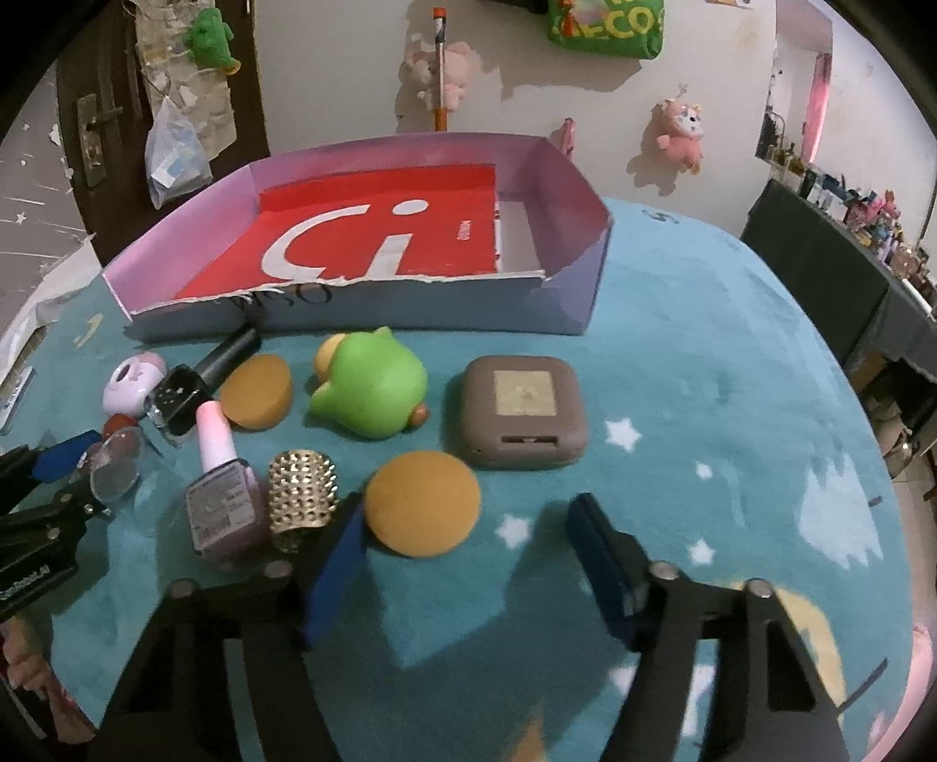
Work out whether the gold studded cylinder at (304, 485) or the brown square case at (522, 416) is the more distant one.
brown square case
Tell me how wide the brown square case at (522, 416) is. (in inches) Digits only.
1.8
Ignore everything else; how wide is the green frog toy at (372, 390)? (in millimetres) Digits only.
41
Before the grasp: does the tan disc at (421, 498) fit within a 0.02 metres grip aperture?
no
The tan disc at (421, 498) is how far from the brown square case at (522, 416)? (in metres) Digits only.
0.046
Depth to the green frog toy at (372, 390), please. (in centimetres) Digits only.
12.4
